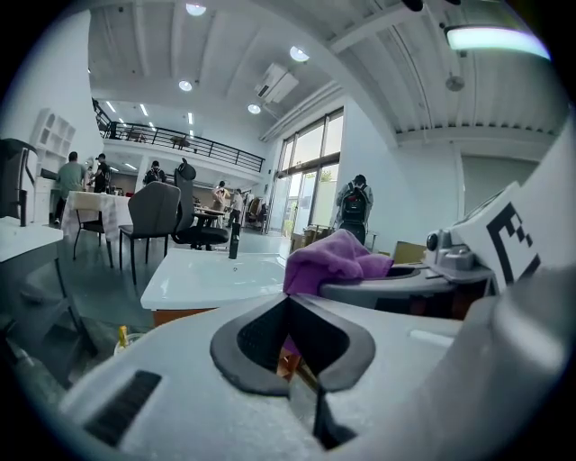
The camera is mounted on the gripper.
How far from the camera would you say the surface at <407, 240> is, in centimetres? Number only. 168.2
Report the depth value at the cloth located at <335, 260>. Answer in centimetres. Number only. 10.1
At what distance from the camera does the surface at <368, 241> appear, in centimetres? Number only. 198.8
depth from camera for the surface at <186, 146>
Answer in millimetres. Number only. 4078
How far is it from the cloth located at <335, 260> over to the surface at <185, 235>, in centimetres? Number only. 138.5
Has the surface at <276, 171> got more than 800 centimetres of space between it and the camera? No
